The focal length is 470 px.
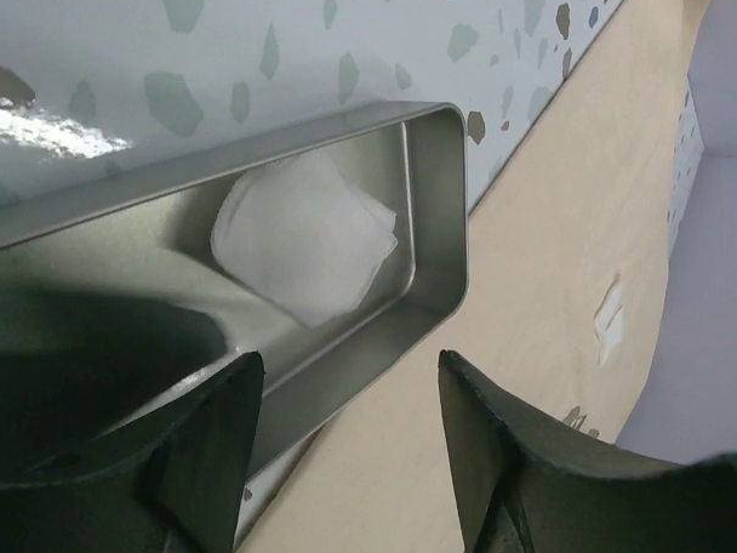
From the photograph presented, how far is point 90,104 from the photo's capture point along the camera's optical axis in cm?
11.0

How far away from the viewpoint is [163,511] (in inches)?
2.99

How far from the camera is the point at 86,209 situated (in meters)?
0.10

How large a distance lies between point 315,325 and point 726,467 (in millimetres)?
153

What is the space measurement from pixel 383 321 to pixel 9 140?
14.0 centimetres

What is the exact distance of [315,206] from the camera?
0.16 metres

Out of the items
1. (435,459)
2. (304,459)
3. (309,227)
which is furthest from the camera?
(435,459)

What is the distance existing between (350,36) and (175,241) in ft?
0.30

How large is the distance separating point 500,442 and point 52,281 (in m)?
0.11

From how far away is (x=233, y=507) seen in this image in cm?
11.5

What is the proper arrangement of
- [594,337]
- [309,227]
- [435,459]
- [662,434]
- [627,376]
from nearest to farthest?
[309,227], [435,459], [594,337], [627,376], [662,434]

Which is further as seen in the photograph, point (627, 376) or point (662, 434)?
point (662, 434)

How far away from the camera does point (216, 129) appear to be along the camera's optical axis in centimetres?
13.4

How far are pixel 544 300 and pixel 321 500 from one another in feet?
0.73

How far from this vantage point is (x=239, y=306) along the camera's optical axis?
0.15m

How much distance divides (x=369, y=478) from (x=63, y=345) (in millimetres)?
160

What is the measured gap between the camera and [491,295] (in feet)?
0.92

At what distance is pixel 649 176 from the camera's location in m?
0.49

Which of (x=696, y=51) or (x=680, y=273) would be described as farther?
(x=680, y=273)

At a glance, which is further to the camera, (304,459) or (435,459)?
(435,459)

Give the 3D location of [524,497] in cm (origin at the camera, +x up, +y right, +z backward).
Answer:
(-3.3, 2.3, -6.9)

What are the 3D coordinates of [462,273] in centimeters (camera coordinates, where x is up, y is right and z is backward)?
(0.1, 4.0, -20.2)

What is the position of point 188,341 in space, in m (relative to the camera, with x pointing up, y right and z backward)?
(-0.020, -0.054, -0.143)
